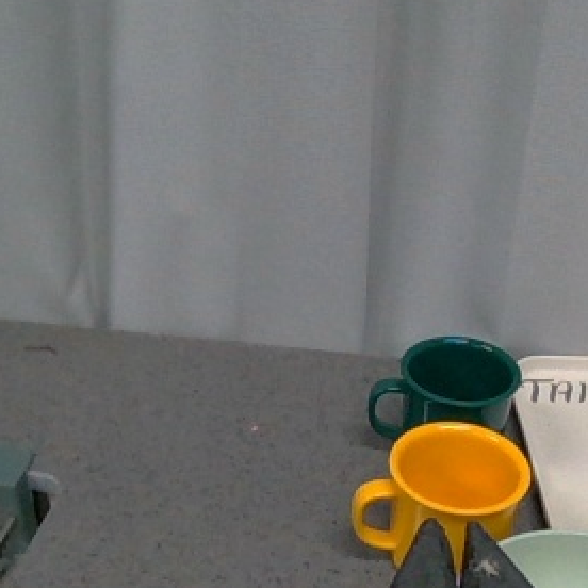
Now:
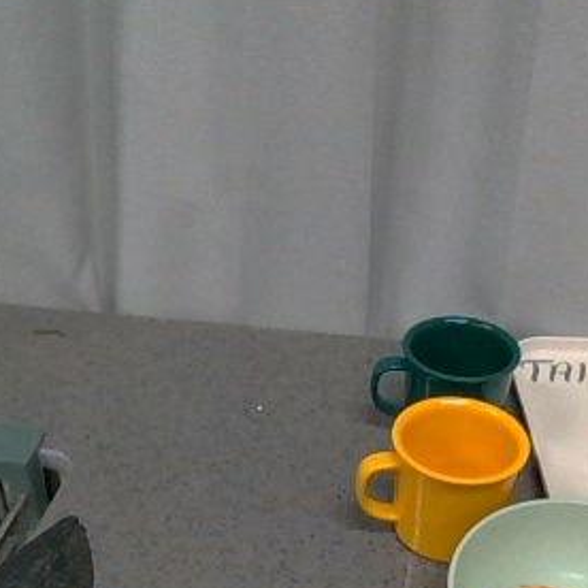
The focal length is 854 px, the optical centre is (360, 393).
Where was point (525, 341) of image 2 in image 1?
[525, 361]
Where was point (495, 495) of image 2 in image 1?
[495, 524]
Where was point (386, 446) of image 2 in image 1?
[383, 472]
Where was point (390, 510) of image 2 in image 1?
[387, 538]
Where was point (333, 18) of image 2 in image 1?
[331, 31]
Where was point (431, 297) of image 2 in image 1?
[429, 314]
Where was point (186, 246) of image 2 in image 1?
[180, 261]
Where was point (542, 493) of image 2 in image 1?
[543, 520]
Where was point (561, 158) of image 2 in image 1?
[563, 175]
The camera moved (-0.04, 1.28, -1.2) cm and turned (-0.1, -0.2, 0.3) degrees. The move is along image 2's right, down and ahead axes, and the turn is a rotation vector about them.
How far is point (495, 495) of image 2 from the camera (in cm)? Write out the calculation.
Match in image 1: (495, 524)
Lens distortion: small
Corrected for the turn = (495, 524) rotated by (0.1, 0.2, -0.3) degrees = (499, 522)
Parallax in y = 522 - 495 = 27 px
Pixels from centre = 522 - 393 = 129 px
Depth = (focal length * move down - pixels from centre * move ahead) / parallax = (854 * 1.28 - 129 * (-1.2)) / 27 = (1093.12 - (-154.8)) / 27 = 1247.92 / 27 = 46.2 cm
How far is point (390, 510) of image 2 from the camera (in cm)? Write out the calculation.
Match in image 1: (387, 538)
Lens distortion: small
Corrected for the turn = (387, 538) rotated by (0.1, 0.2, -0.3) degrees = (391, 536)
Parallax in y = 536 - 510 = 26 px
Pixels from centre = 536 - 393 = 143 px
Depth = (focal length * move down - pixels from centre * move ahead) / parallax = (854 * 1.28 - 143 * (-1.2)) / 26 = (1093.12 - (-171.6)) / 26 = 1264.72 / 26 = 48.6 cm
